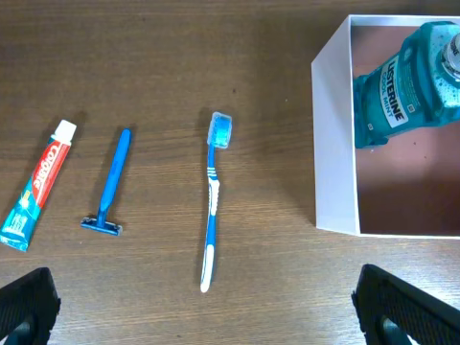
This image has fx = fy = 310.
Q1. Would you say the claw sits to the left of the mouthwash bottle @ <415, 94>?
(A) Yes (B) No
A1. A

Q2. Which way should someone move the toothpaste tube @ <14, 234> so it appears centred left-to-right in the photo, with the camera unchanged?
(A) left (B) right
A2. B

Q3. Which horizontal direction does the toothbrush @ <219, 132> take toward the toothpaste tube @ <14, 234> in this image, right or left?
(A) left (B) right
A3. A

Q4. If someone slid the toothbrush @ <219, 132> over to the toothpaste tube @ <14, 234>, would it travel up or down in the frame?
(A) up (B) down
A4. B

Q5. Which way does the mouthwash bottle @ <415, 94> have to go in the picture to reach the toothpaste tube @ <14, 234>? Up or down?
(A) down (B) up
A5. A

